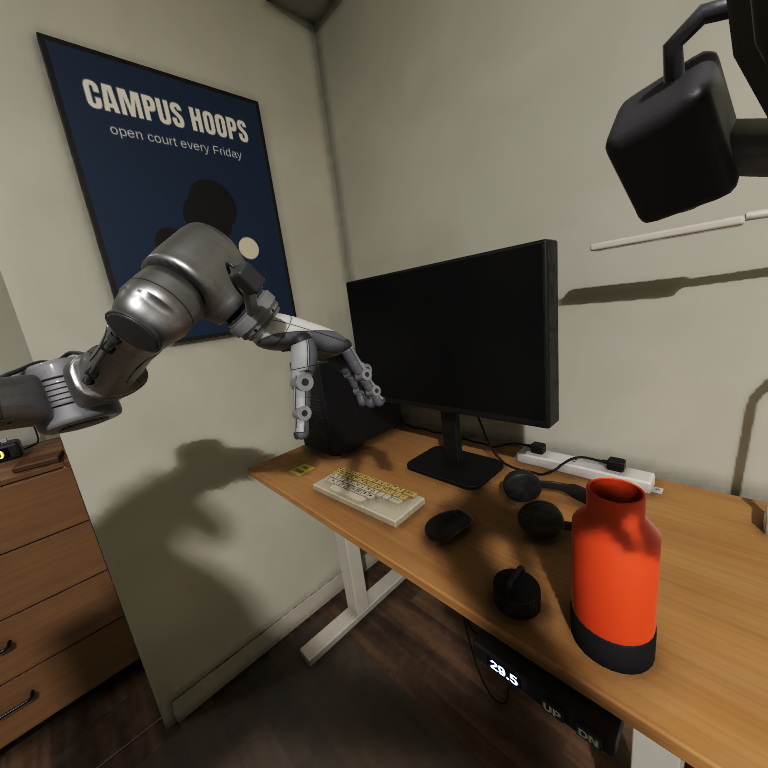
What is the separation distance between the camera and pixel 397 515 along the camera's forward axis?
29.74 inches

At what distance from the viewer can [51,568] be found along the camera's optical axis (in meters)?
1.08

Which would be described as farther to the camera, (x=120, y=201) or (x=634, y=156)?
(x=120, y=201)

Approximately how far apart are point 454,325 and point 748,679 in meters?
0.66

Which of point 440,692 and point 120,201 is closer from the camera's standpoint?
point 120,201

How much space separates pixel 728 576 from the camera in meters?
0.53

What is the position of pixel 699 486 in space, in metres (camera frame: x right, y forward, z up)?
(0.711, 0.770, -0.231)

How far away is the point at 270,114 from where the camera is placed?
116.2 cm

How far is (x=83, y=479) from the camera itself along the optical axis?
0.90 meters

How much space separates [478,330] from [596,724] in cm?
61.4

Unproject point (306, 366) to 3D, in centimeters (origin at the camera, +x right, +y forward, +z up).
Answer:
(-9.1, 40.3, 2.1)

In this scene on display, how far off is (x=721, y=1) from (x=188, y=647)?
61.67 inches

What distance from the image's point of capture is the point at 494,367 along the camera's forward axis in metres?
0.73

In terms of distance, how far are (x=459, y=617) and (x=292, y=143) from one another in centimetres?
188.6

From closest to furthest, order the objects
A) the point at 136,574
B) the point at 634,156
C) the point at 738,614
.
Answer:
the point at 634,156 < the point at 738,614 < the point at 136,574

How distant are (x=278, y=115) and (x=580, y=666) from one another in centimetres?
160.8

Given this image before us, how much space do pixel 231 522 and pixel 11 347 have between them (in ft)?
3.57

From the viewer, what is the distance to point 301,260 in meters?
1.28

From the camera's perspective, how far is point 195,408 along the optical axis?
42.21 inches

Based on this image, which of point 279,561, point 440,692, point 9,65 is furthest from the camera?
point 279,561

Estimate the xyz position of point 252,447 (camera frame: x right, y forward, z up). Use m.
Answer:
(-0.466, 1.210, -0.225)

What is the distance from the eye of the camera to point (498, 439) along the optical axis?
1114 mm

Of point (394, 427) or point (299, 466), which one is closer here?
point (299, 466)
